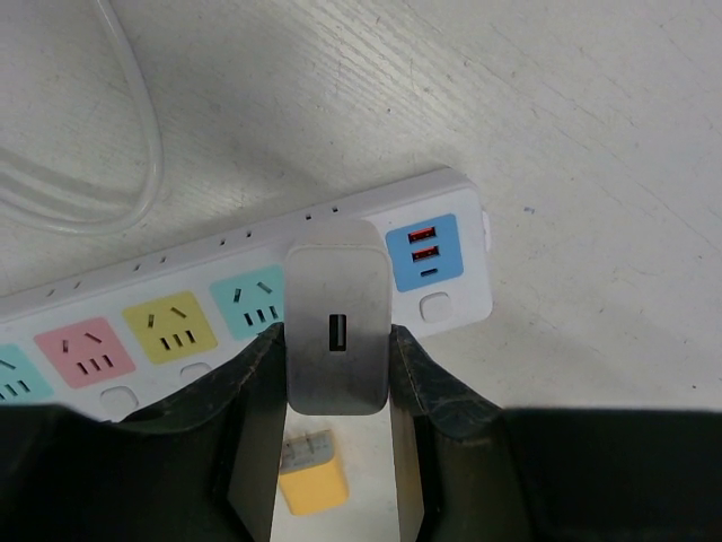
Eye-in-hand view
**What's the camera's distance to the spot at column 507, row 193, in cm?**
23.8 cm

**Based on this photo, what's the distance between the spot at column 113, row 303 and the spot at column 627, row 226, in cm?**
28.1 cm

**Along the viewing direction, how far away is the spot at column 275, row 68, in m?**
0.192 m

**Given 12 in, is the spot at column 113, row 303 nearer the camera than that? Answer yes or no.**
Yes

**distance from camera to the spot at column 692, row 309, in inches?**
11.8 in

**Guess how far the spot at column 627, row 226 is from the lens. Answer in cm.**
26.0 cm

